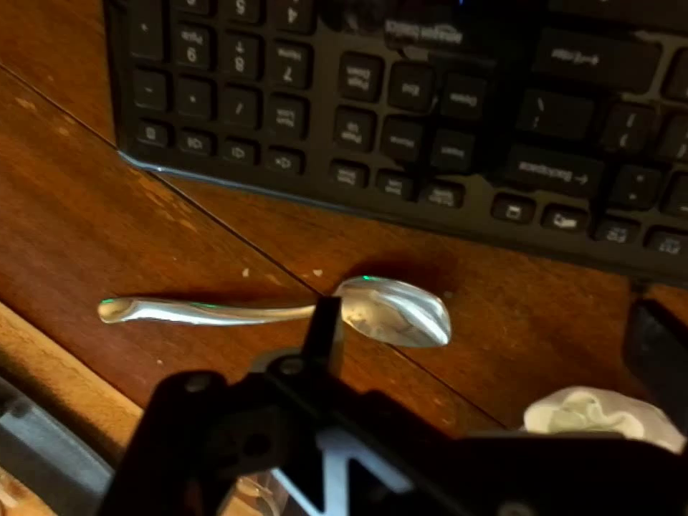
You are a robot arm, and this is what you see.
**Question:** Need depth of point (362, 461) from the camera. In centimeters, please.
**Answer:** 8.7 cm

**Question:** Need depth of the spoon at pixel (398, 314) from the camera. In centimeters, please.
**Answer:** 24.1 cm

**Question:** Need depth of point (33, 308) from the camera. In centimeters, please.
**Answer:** 33.6 cm

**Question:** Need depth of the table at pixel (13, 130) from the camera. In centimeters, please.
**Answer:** 27.1 cm

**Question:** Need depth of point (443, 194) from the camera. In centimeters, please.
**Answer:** 19.8 cm

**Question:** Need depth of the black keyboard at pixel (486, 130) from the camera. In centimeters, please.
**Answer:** 18.4 cm

